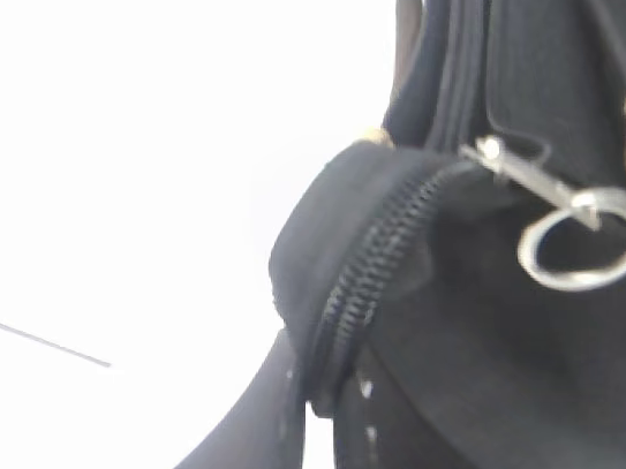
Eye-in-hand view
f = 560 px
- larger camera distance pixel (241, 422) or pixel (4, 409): Pixel (4, 409)
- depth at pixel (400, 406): 88 mm
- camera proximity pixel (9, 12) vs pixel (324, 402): Pixel (324, 402)
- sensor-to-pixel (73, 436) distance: 315 mm
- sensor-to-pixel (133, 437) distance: 299 mm
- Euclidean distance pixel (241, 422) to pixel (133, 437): 245 mm
